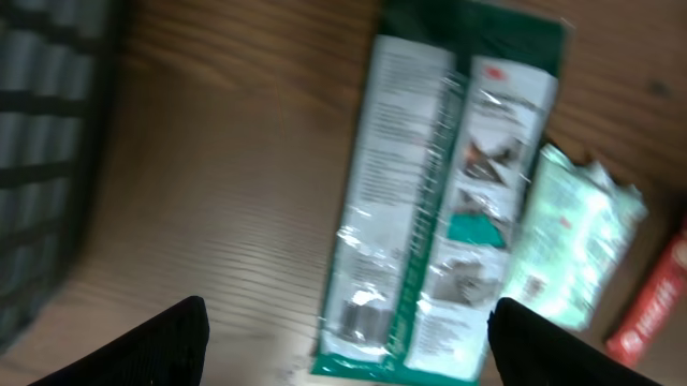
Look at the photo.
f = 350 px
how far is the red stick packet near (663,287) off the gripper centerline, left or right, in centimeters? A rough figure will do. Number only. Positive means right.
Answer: 26
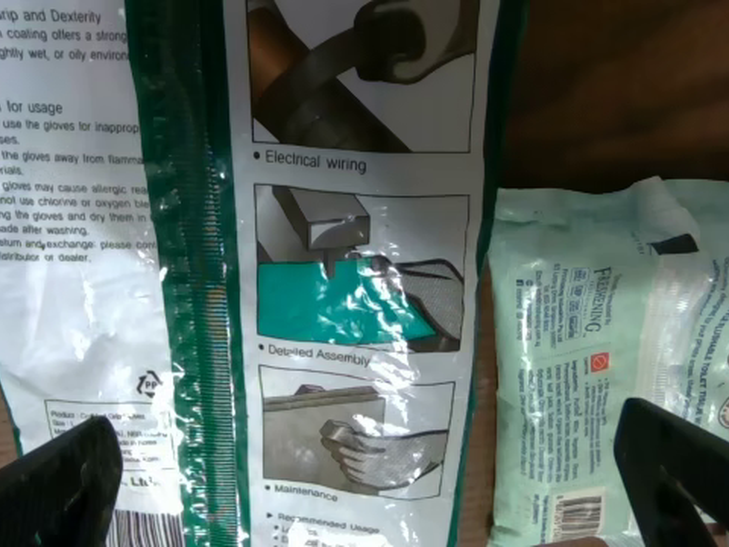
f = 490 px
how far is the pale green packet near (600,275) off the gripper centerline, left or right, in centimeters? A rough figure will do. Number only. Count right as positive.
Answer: 6
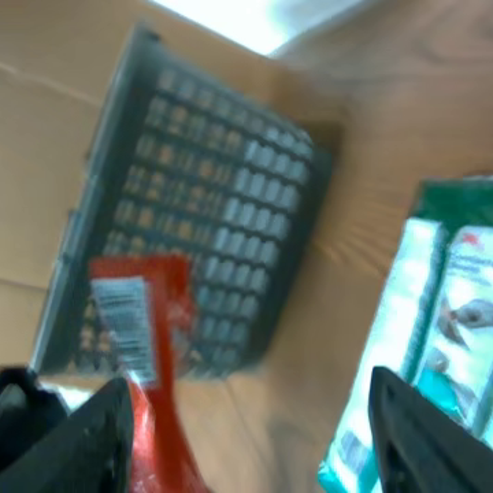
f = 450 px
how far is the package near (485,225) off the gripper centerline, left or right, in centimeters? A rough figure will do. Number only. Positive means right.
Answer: 18
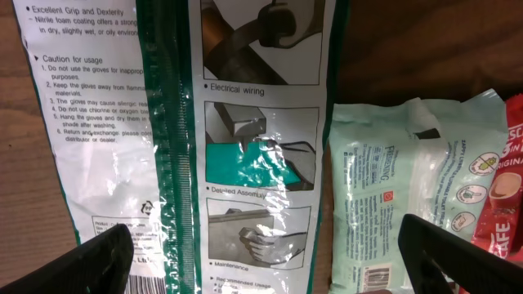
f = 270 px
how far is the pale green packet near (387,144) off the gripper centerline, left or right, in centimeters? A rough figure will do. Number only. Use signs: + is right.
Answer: 6
